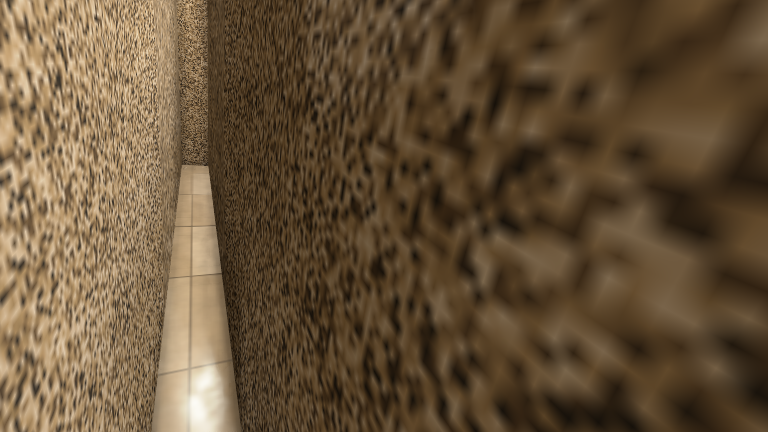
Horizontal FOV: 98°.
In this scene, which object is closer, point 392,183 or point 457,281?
point 457,281

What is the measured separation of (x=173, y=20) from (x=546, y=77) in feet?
7.308

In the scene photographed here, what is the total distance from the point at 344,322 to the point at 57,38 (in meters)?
0.308

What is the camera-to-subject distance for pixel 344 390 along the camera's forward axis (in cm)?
20.8

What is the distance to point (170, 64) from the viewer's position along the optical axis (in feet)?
4.805

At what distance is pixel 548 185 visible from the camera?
0.085m

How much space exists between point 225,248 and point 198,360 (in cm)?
33.8

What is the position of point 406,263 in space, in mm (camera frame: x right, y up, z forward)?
(10, -20, 144)

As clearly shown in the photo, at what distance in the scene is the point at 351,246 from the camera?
0.195 m

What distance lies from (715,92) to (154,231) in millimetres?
983

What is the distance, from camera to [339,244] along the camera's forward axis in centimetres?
21.2

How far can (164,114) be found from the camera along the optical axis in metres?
1.139

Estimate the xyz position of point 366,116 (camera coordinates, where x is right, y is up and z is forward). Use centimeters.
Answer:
(-0.9, 5.2, 17.5)

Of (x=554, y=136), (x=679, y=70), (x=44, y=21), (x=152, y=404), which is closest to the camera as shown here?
(x=679, y=70)

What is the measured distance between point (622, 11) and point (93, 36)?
1.556 ft

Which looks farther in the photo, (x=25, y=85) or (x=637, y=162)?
(x=25, y=85)

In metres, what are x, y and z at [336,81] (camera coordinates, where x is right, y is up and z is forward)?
(-0.030, 0.085, 0.212)

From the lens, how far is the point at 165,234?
1100 mm

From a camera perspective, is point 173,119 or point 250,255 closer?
point 250,255

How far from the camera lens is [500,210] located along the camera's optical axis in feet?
0.324

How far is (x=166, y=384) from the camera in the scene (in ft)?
2.679

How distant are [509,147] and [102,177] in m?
0.449

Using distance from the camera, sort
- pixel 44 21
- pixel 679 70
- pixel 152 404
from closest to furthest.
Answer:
pixel 679 70
pixel 44 21
pixel 152 404
